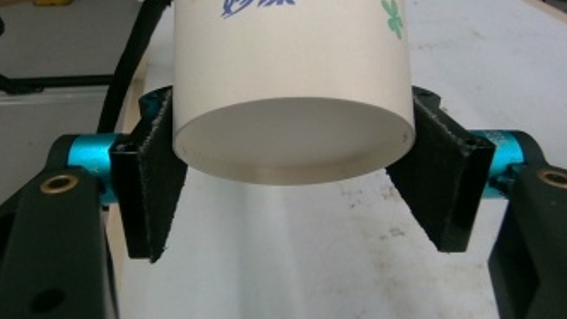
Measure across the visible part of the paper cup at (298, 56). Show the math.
True size ≈ 4.8 cm
Edge pixels: (175, 56), (407, 56)
Size in the image = 407 - 175 = 232 px
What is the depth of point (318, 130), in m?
0.08
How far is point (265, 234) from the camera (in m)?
0.23
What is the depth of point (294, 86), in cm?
6.3
